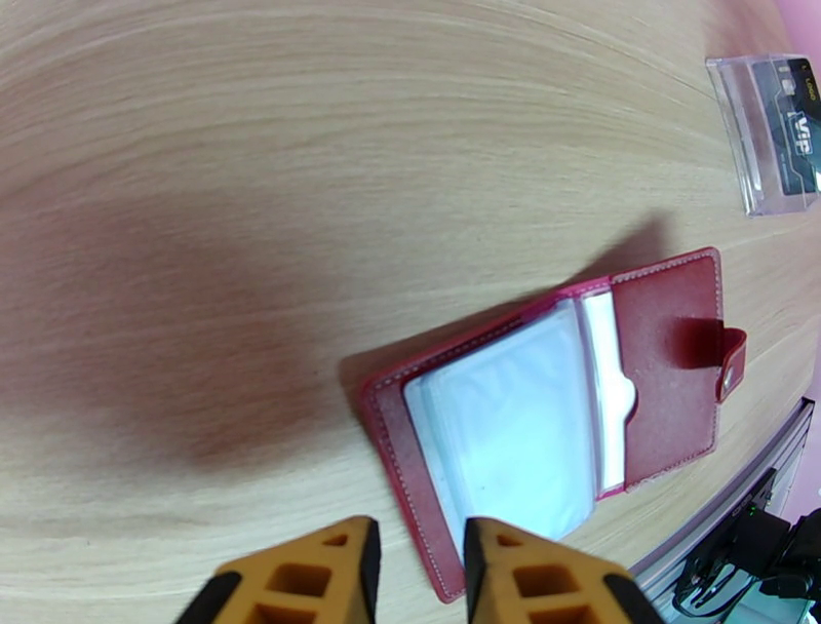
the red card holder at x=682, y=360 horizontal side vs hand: Right.
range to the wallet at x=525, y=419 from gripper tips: 6.0 centimetres.
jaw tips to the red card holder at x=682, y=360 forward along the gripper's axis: 7.2 centimetres.
